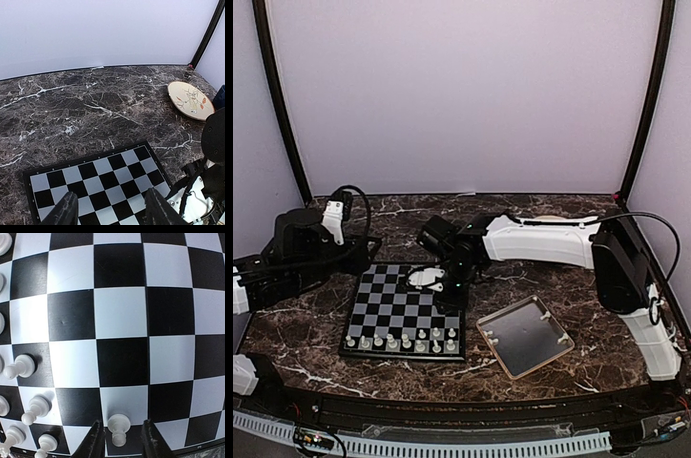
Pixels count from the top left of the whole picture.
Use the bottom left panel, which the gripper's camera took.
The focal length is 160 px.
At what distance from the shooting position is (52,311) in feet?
0.320

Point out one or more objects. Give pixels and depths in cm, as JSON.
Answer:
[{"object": "pawn", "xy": [118, 432], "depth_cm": 9.1}]

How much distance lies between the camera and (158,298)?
9.5 cm

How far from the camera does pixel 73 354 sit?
10.0cm

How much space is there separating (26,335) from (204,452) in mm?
201

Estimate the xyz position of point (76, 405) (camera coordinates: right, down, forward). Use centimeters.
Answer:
(-2.6, 4.1, 10.5)

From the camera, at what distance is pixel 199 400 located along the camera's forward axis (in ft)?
0.335

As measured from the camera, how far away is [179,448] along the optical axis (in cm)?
10.8

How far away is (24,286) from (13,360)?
5.4cm

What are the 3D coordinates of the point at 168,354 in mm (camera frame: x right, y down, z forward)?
(36, 6, 99)

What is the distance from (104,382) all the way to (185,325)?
0.065 meters

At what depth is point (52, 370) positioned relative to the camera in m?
0.102

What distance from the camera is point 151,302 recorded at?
95 millimetres

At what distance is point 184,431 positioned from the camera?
4.17 inches

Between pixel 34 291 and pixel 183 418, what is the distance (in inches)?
5.54
